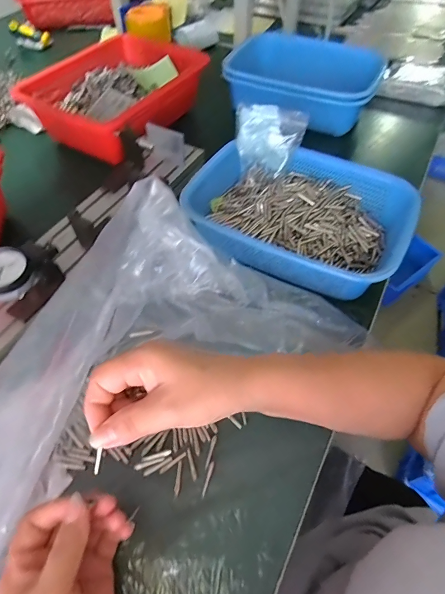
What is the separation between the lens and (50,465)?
345 mm

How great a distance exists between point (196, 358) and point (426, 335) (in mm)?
1466

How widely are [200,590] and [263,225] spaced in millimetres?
397

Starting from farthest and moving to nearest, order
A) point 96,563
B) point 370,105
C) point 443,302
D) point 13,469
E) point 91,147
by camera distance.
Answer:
point 443,302
point 370,105
point 91,147
point 13,469
point 96,563

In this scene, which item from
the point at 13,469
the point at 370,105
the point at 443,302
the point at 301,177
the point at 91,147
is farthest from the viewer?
the point at 443,302

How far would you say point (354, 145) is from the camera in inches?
29.76

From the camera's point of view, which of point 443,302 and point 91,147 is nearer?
point 91,147

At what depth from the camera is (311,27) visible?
3.367 feet

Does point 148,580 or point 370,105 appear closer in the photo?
point 148,580

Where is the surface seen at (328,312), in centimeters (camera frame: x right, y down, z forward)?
(12.3, 1.8, 41.4)

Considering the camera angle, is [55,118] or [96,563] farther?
[55,118]

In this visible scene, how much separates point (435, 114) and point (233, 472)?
32.00 inches

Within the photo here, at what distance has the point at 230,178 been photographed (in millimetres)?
548

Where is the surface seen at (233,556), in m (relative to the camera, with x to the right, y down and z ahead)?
(0.010, 0.222, 0.305)

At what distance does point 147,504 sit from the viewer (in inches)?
12.80

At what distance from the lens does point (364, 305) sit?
1.458 feet

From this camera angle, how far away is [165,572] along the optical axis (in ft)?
0.980

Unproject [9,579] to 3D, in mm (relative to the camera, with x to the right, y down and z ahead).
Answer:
(-149, 198, 249)

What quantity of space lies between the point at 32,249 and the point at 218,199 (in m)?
0.276

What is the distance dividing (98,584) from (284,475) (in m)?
0.180

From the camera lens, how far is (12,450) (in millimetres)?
331

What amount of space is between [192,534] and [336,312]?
267mm

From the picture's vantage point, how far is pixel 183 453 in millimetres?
352
